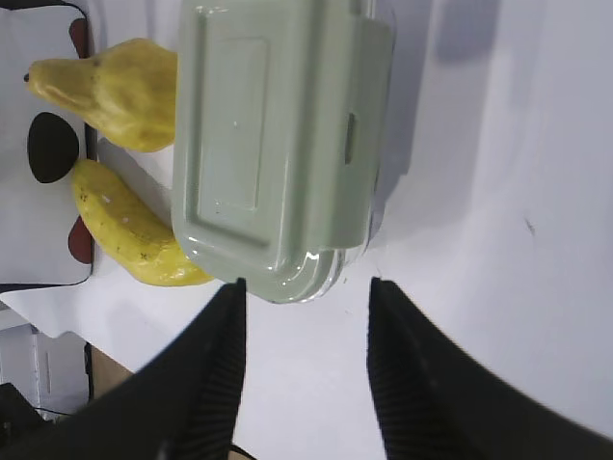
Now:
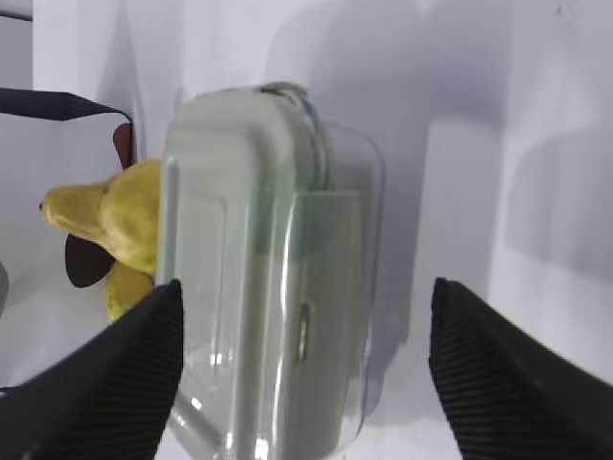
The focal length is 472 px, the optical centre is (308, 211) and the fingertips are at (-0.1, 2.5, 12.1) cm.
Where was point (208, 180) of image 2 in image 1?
[246, 22]
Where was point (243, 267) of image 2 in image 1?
[295, 88]
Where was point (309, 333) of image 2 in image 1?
[354, 140]
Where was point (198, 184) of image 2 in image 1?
[232, 29]
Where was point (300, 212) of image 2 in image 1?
[352, 31]
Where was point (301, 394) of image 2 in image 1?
[346, 190]
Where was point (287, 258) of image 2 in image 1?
[340, 72]
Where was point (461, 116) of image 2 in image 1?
out of view
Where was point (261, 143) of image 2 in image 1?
out of view
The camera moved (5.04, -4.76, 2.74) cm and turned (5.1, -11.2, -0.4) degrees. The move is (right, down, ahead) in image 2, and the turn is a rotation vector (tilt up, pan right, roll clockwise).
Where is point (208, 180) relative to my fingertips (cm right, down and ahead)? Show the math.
In image 1: (246, 22)
Lens distortion: small
With the camera's turn undone = (246, 22) rotated by (-5.1, 11.2, 0.4) degrees = (340, 70)
Parallax in x = 340 - 208 = 132 px
Pixels from centre = 340 - 308 = 32 px
Depth = (focal length · move right - pixels from centre · move ahead) / parallax = (472 · 5.04 - 32 · 2.74) / 132 = (2378.88 - 87.68) / 132 = 2291.2 / 132 = 17.4 cm
Right of the camera = (x - centre x) · depth / focal length = (208 - 308) · 17.4 / 472 = -3.7 cm
Down from the camera = (y - centre y) · depth / focal length = (180 - 211) · 17.4 / 472 = -1.1 cm
Offset = (right, down, depth) - fingertips = (-3.7, -1.1, 17.4) - (-0.1, 2.5, 12.1) = (-3.6, -3.6, 5.3) cm
Would the fingertips close on that exact spot? no
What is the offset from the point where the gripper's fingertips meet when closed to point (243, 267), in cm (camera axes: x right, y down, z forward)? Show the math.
In image 1: (295, 88)
Lens distortion: small
With the camera's turn undone = (295, 88) rotated by (-5.1, 11.2, 0.4) degrees = (388, 131)
Parallax in x = 388 - 243 = 145 px
Pixels from centre = 388 - 308 = 80 px
Depth = (focal length · move right - pixels from centre · move ahead) / parallax = (472 · 5.04 - 80 · 2.74) / 145 = (2378.88 - 219.2) / 145 = 2159.68 / 145 = 14.9 cm
Right of the camera = (x - centre x) · depth / focal length = (243 - 308) · 14.9 / 472 = -2.1 cm
Down from the camera = (y - centre y) · depth / focal length = (267 - 211) · 14.9 / 472 = 1.8 cm
Offset = (right, down, depth) - fingertips = (-2.1, 1.8, 14.9) - (-0.1, 2.5, 12.1) = (-2.0, -0.7, 2.8) cm
Would the fingertips close on that exact spot? no
